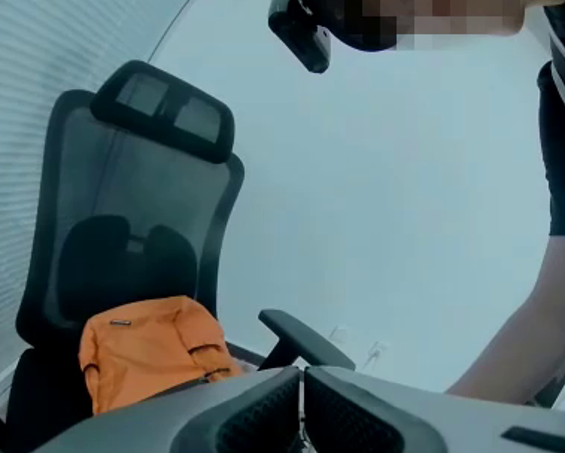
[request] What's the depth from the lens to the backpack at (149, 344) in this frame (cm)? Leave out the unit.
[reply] 35.6
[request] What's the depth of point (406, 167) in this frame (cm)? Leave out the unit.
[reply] 76.4
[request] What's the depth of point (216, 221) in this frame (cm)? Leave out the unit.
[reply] 65.0
